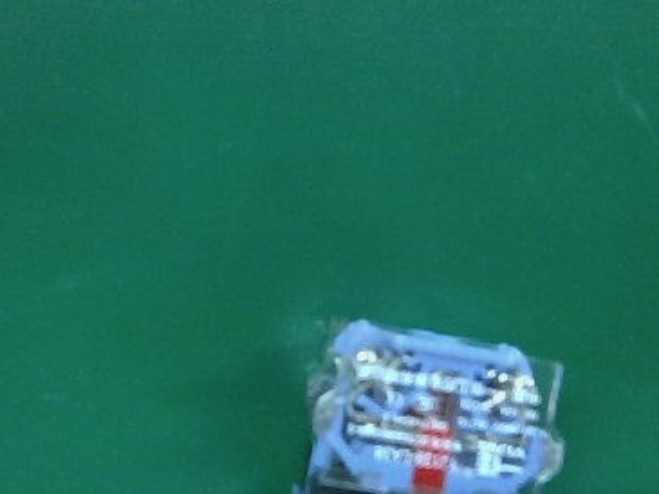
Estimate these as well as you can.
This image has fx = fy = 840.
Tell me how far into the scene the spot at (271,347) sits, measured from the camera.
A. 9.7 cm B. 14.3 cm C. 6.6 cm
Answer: B. 14.3 cm
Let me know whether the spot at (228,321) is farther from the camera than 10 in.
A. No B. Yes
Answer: A. No
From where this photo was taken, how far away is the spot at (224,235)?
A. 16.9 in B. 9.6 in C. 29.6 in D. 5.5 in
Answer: D. 5.5 in
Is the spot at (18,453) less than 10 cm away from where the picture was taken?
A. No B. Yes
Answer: A. No
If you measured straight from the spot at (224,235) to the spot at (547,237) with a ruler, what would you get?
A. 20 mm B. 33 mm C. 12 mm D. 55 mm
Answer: D. 55 mm
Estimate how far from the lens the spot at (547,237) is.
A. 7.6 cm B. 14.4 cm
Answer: B. 14.4 cm
